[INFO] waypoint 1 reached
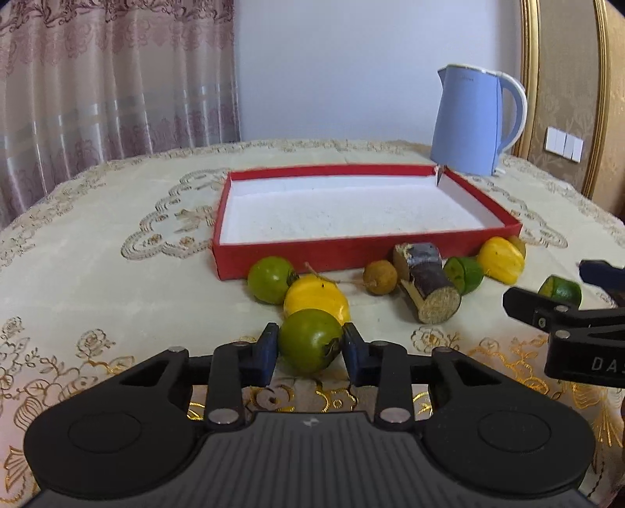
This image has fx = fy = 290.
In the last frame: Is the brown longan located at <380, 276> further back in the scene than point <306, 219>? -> No.
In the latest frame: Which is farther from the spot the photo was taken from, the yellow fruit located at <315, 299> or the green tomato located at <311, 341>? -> The yellow fruit.
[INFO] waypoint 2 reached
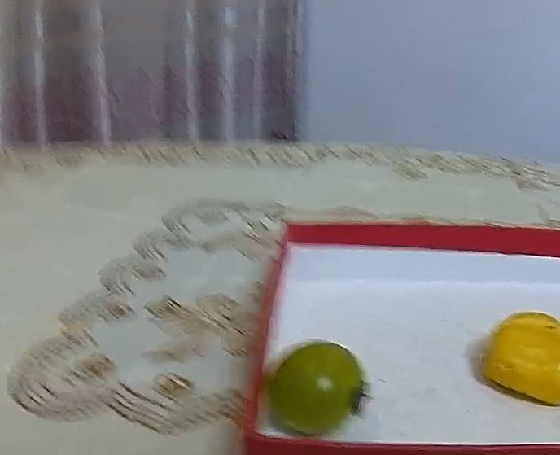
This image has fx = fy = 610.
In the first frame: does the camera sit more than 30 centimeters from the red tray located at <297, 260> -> No.
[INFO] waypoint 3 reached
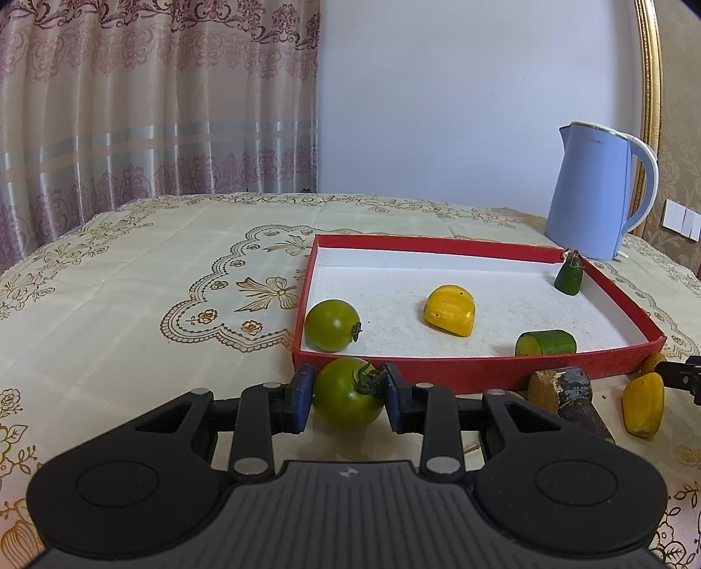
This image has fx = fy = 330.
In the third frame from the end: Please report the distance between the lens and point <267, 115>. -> 125.9 centimeters.
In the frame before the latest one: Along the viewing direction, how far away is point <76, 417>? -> 23.6 centimeters.
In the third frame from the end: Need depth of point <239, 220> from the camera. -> 31.6 centimeters.
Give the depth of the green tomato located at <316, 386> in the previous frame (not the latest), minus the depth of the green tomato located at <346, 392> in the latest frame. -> 8.0 centimeters.
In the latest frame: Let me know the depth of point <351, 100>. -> 116.0 centimeters.
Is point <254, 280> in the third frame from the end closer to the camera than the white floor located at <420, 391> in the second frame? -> Yes.
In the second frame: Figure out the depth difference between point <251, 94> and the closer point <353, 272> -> 103.9 centimeters.
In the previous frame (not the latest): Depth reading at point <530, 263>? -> 33.7 centimeters.
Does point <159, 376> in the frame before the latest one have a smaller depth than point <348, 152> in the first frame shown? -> Yes.
